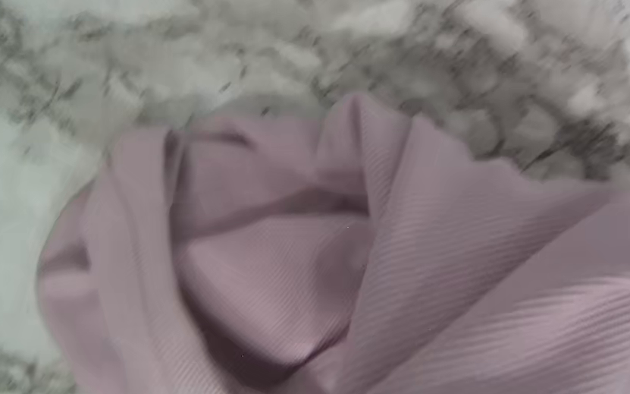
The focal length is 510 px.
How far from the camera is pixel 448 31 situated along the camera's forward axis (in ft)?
0.765

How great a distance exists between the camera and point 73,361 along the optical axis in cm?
21.7

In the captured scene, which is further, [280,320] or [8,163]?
[8,163]

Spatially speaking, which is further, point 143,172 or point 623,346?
point 143,172

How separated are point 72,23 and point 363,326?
0.708 feet

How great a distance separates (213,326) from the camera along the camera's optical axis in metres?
0.200

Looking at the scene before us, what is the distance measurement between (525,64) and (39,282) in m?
0.230

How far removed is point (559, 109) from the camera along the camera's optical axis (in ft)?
0.732

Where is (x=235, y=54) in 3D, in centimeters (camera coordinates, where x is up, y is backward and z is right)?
(6.6, -24.4, -3.8)

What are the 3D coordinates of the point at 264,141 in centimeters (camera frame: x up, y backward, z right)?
(2.3, -21.6, -2.1)

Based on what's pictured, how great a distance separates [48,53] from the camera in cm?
25.6

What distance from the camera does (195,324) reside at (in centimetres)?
20.1

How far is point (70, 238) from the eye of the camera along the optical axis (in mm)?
222

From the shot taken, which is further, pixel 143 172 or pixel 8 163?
pixel 8 163

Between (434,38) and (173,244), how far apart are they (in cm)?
14.5

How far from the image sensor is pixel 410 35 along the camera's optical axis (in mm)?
235

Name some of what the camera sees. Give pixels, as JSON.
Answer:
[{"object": "mauve-pink cloth", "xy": [418, 272]}]

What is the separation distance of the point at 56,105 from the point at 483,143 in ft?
0.676
